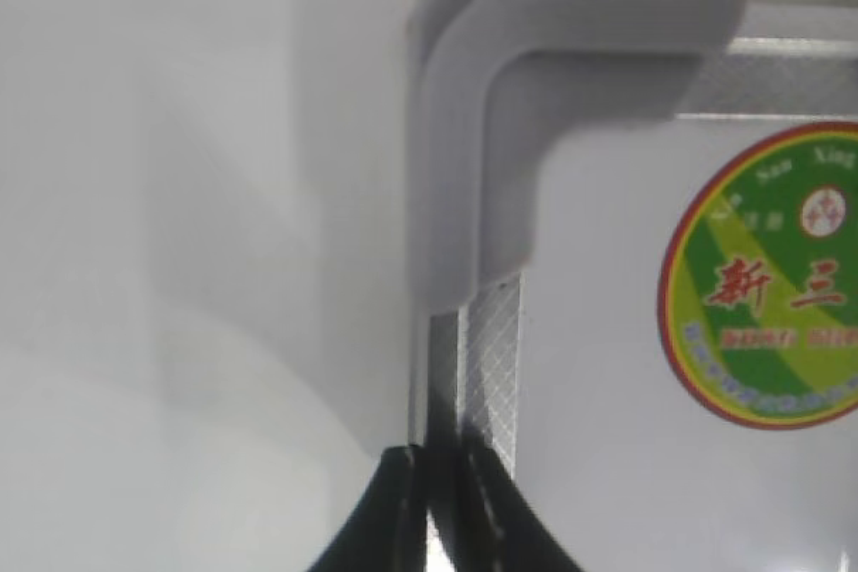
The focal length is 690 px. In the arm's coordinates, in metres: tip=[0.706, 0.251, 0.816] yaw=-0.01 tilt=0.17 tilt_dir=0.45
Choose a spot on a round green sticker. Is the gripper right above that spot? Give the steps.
Round green sticker: at (772, 275)
Where the gripper would land: (435, 494)
Offset right in the picture ≈ 0.058 m
Offset up in the picture ≈ 0.041 m
Picture right, in the arm's axes = (cos(yaw), sin(yaw)) = (cos(-0.01), sin(-0.01)) = (1.000, -0.010)
Picture up, in the arm's axes = (-sin(yaw), cos(yaw)) = (0.010, 1.000)
Move = offset right × picture right + offset up × picture up = 0.058 × (1.000, -0.010) + 0.041 × (0.010, 1.000) = (0.058, 0.040) m
Goal = tip + move = (0.706, 0.251) + (0.058, 0.040) = (0.764, 0.291) m
Distance to move = √(0.058² + 0.040²) = 0.070 m
Lined up (within 0.02 m)? 0.070 ≥ 0.02, so no
